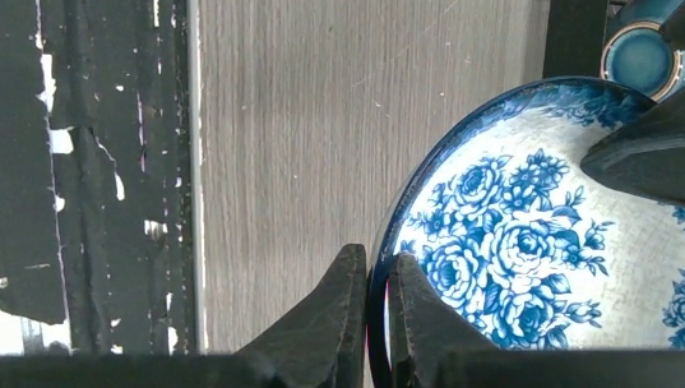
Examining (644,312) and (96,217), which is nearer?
(644,312)

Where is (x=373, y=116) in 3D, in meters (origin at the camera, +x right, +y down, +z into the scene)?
(0.021, -0.050, 0.359)

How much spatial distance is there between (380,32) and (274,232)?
14.1cm

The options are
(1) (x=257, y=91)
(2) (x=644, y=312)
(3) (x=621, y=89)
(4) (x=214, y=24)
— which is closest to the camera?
(3) (x=621, y=89)

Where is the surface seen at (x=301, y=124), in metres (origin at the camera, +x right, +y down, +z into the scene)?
(-0.023, -0.041, 0.332)

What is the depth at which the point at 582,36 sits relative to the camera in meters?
0.373

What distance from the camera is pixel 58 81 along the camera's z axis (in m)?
0.259

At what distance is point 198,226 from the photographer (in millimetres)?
312

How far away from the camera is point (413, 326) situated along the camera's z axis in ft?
0.293

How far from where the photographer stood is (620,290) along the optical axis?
0.594ft

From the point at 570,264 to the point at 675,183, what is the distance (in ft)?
0.162

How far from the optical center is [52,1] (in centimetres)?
25.1

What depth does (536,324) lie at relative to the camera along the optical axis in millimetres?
188

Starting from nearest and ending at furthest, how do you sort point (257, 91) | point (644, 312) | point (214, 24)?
point (644, 312)
point (214, 24)
point (257, 91)

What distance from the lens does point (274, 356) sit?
0.256 feet

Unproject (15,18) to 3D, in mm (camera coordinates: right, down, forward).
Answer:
(-138, -74, 244)

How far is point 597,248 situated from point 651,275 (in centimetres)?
1.9

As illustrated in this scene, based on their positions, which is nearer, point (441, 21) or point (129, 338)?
point (129, 338)

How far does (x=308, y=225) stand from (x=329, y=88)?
8.6 centimetres

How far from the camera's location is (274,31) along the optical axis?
31.0cm

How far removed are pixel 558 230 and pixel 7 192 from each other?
235 mm
